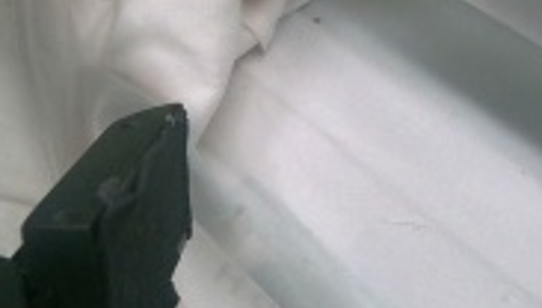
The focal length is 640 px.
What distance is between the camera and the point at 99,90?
0.703 feet

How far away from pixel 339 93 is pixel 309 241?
0.197ft

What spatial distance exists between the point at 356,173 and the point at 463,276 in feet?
0.167

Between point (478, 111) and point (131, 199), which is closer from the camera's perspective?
point (131, 199)

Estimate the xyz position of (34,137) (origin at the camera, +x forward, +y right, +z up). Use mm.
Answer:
(180, -63, 5)

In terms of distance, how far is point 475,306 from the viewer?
0.195m

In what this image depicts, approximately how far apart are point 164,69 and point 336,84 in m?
0.066

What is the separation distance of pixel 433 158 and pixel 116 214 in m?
0.166

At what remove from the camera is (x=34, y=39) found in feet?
0.675

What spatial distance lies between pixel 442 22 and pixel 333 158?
0.072 meters

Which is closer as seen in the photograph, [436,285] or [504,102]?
[436,285]

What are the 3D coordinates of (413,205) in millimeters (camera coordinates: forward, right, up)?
(216, 48, -17)

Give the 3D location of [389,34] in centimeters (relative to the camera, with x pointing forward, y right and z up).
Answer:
(25.1, 4.8, 4.8)

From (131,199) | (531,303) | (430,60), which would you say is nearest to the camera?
(131,199)

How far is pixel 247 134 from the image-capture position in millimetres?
243

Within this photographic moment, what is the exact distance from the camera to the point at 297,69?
25.2 centimetres

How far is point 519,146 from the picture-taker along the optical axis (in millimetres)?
216

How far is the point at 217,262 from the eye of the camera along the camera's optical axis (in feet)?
0.575

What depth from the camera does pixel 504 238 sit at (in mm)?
203

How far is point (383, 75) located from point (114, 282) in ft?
0.613

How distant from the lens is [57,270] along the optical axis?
7.1cm

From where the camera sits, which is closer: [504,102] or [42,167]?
[42,167]

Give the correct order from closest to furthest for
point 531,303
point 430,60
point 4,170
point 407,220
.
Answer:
point 4,170
point 531,303
point 407,220
point 430,60
